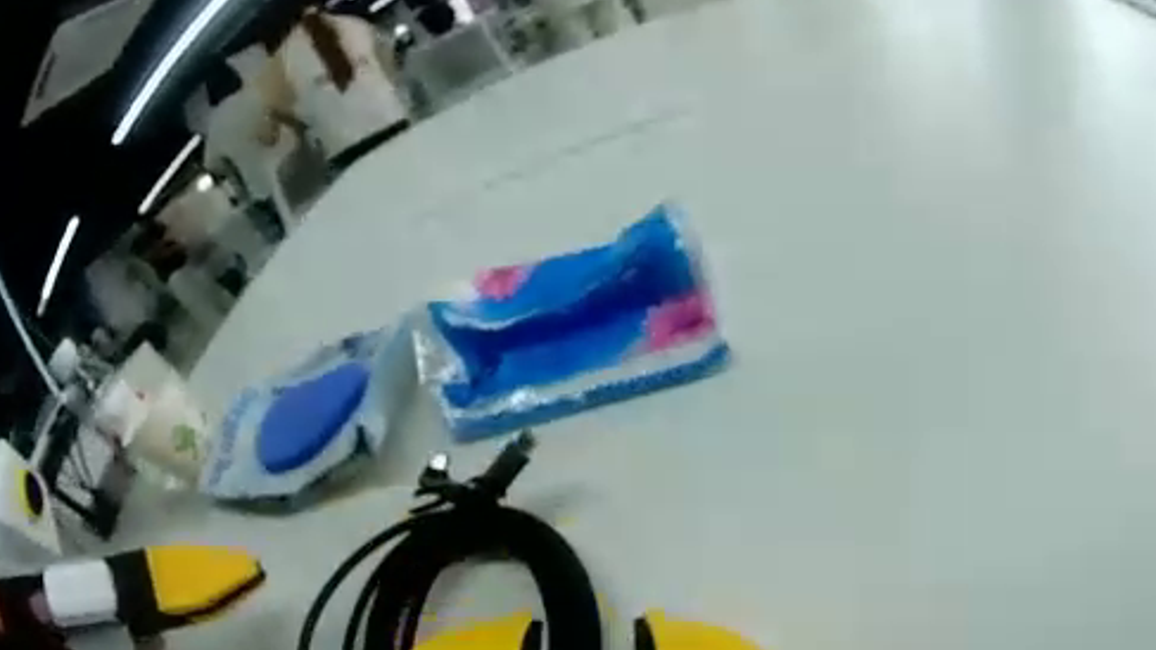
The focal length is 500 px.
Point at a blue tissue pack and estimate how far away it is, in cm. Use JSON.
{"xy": [554, 338], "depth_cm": 22.1}
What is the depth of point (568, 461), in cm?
18.5
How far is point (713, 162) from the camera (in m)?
0.285
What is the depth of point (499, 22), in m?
2.154
